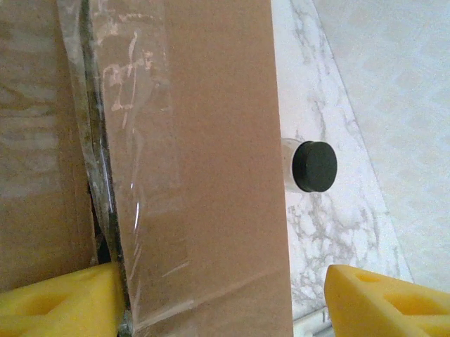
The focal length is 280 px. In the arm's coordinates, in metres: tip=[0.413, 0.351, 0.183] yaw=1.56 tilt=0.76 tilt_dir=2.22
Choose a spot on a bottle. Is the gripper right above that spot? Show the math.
Bottle: at (310, 161)
Spot straight below the gripper: (221, 274)
Error right in the image ≈ 0.127 m
Error up in the image ≈ 0.043 m
Image right, in the arm's axes = (cos(yaw), sin(yaw)) = (cos(1.56), sin(1.56)) = (0.011, 1.000)
Image up, in the arm's axes = (-sin(yaw), cos(yaw)) = (-1.000, 0.011)
Move = error right · image right + error up · image up = 0.127 · (0.011, 1.000) + 0.043 · (-1.000, 0.011) = (-0.042, 0.127) m
Goal = tip + move = (0.413, 0.351) + (-0.042, 0.127) = (0.371, 0.478) m
Distance to move = √((-0.042)² + 0.127²) = 0.134 m
Lined up (within 0.02 m)? 0.134 ≥ 0.02, so no
